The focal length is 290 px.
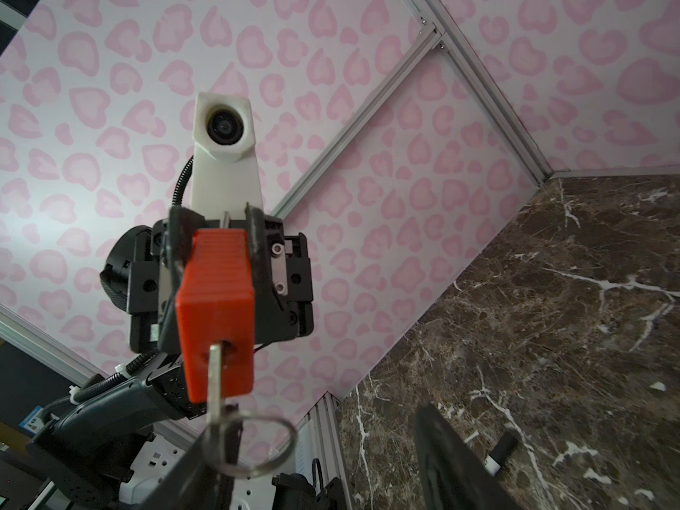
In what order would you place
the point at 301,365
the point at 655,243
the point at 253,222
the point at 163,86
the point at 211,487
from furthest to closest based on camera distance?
1. the point at 301,365
2. the point at 163,86
3. the point at 655,243
4. the point at 253,222
5. the point at 211,487

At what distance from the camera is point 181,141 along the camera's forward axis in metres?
0.575

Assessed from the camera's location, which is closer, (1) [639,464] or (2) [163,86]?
(1) [639,464]

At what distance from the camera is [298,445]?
2.261 ft

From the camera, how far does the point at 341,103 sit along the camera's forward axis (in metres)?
0.618

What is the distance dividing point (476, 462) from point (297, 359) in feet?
2.292

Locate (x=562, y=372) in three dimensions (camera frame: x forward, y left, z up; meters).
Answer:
(0.391, -0.291, -0.145)

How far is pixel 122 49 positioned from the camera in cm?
52.4

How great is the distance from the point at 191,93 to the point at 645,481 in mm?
821

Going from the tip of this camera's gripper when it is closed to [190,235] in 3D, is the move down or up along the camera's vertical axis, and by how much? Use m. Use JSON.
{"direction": "up", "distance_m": 0.057}

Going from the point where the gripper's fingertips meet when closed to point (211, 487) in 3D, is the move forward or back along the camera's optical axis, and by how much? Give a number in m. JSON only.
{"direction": "back", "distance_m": 0.026}

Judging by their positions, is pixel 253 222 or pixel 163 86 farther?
pixel 163 86

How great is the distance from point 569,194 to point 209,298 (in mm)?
715

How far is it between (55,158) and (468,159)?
87.9 centimetres

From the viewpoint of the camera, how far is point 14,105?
50.7cm

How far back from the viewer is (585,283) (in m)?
0.446

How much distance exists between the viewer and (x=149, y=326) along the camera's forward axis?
0.154m

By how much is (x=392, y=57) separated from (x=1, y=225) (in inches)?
34.00

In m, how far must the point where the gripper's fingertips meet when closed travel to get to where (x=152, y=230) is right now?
0.131

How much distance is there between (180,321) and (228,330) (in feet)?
0.042

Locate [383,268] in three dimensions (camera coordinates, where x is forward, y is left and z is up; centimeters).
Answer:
(71.4, -10.6, -3.3)

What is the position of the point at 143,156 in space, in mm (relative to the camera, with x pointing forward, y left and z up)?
(567, 405, 189)

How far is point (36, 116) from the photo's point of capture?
51.7 cm

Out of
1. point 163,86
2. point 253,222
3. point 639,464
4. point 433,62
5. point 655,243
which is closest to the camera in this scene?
point 253,222

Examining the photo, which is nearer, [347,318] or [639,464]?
[639,464]

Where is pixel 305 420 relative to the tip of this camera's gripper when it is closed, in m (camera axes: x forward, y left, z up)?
(0.641, 0.085, -0.352)

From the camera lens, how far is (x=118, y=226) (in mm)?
582
